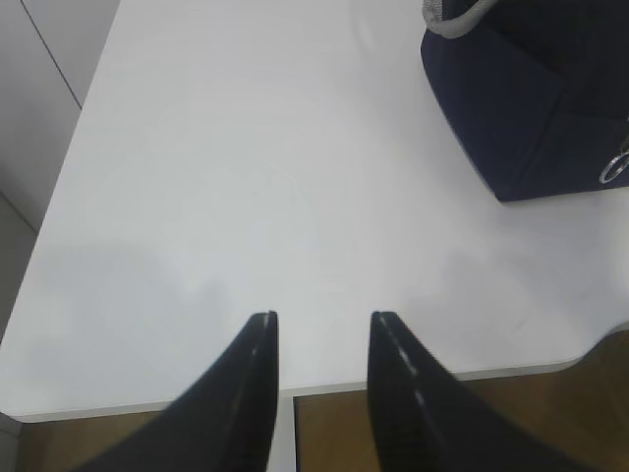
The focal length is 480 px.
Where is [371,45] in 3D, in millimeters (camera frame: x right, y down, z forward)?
(68, -205, 572)

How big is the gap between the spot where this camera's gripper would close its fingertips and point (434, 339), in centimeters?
24.2

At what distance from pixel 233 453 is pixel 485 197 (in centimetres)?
38.9

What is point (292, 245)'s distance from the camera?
0.402 meters

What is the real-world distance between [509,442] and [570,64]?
288 mm

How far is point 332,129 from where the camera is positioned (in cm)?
48.6

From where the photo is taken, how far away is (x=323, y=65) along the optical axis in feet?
1.820

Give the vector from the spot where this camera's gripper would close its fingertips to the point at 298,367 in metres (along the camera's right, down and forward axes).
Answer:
(-0.014, 0.070, 0.216)

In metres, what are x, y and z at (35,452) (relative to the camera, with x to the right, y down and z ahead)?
(-0.476, 0.398, 0.832)

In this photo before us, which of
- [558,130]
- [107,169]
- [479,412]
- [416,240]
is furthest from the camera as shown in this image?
[107,169]

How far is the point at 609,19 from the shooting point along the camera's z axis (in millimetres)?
269

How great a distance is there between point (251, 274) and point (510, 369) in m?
0.200

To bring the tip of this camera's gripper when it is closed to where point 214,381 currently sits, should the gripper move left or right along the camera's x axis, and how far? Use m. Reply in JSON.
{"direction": "left", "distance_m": 0.020}

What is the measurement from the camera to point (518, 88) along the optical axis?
0.340m

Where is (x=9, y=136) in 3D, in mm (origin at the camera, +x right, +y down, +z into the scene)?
(-469, -129, 751)

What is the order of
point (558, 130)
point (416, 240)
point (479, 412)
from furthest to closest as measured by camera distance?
point (416, 240) → point (558, 130) → point (479, 412)

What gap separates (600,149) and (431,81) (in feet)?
0.637

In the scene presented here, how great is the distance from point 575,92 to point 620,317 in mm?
162

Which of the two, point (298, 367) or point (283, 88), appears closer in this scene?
point (298, 367)

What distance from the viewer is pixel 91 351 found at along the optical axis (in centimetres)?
35.5

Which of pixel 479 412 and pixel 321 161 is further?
pixel 321 161

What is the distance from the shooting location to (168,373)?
0.341 m

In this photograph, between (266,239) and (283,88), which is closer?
(266,239)

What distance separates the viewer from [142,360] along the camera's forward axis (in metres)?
0.348

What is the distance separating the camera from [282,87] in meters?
0.536

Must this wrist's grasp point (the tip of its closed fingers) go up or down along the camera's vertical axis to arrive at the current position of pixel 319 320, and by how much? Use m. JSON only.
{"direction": "down", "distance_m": 0.042}

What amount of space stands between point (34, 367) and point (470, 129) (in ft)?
1.286
